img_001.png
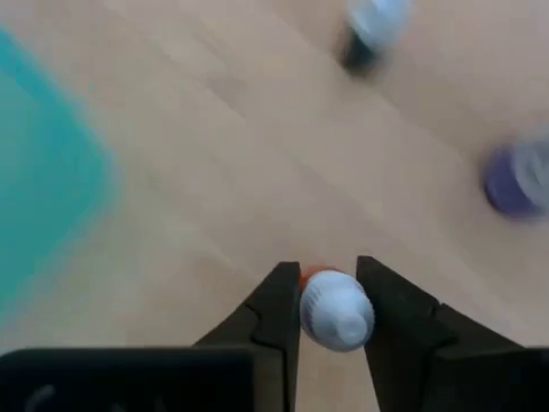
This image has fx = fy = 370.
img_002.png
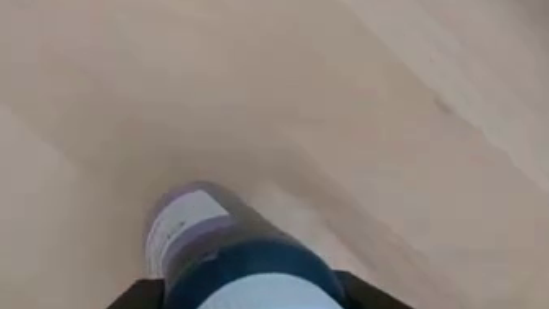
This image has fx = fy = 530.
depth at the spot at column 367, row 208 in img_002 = 18.9 centimeters.
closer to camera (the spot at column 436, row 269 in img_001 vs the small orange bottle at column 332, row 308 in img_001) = The small orange bottle at column 332, row 308 in img_001.
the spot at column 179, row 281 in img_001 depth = 14.4 centimeters.
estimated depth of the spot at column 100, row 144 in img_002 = 16.5 centimeters.
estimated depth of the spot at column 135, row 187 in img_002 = 16.8 centimeters.
